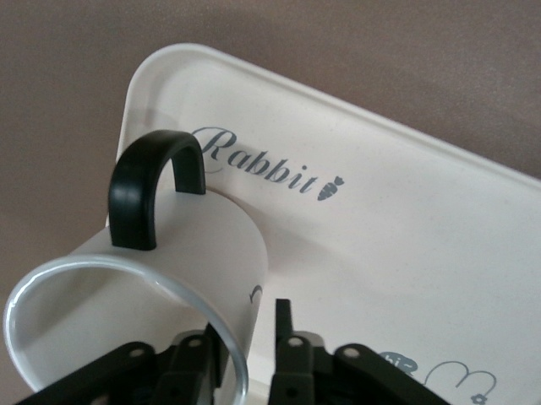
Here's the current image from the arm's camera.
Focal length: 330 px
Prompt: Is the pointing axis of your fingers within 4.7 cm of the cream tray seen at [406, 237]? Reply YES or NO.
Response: NO

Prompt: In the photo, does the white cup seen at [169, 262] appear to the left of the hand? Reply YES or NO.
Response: YES

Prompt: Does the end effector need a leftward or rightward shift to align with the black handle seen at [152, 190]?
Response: Confirmed: left.

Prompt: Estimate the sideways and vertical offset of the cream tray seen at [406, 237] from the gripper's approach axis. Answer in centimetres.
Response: The gripper should go 8.3 cm to the right and 4.3 cm up.

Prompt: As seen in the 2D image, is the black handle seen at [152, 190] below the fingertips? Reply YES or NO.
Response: NO.

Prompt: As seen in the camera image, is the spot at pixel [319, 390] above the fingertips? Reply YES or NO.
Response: NO.

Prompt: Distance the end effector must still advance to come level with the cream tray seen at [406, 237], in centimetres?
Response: 2.0 cm in the pointing direction.

